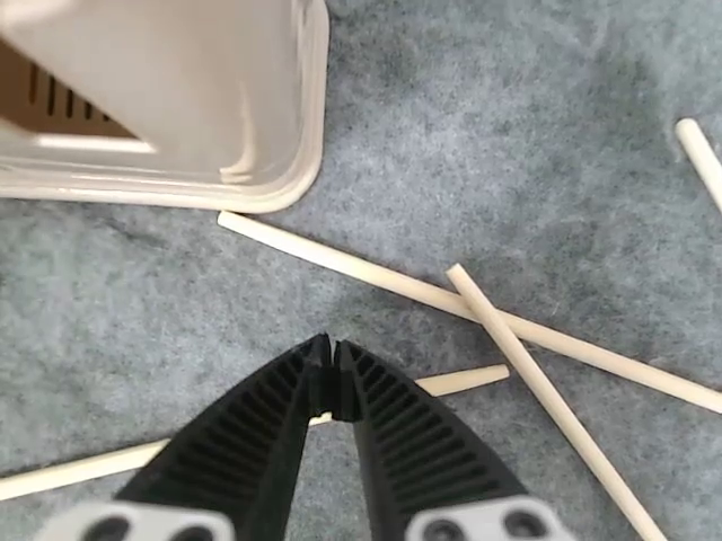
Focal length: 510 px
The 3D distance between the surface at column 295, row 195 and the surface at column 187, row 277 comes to 1.5 in.
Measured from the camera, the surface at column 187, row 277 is 5.8 in away.
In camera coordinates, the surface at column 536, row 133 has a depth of 6.1 in.
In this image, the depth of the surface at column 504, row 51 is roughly 6.1 in.
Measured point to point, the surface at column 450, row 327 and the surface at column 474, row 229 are 1.2 in apart.
